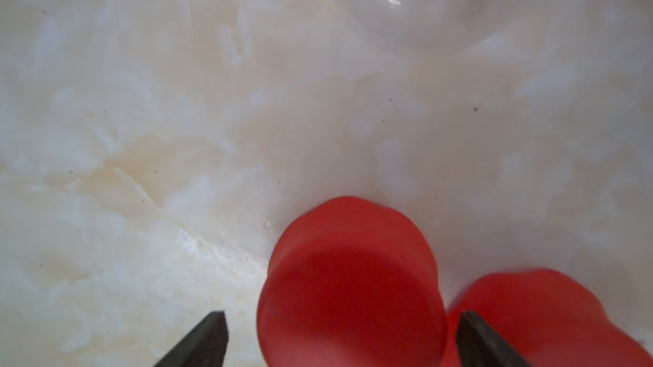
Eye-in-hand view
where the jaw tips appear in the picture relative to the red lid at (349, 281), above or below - Below.
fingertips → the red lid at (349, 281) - 0.02 m.
